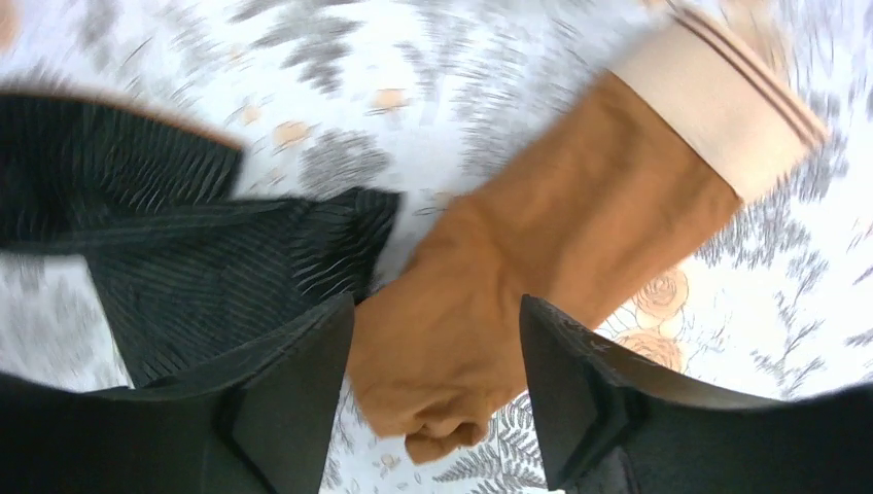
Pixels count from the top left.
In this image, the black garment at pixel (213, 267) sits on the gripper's left.
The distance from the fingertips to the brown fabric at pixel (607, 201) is 10 cm.
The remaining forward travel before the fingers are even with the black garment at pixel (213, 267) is 7 cm.
